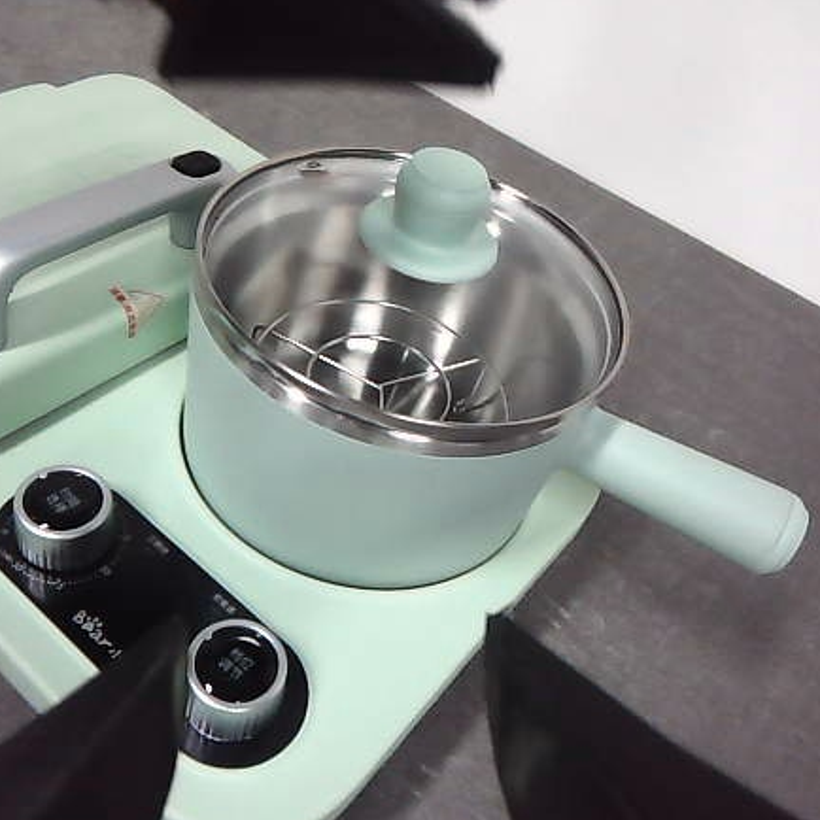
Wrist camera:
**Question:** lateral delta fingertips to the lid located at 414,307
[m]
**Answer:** right 0.035

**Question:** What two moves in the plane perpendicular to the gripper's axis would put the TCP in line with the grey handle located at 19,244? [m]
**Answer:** left 0.112 and up 0.027

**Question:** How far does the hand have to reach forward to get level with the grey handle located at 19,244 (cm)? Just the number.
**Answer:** 20.4

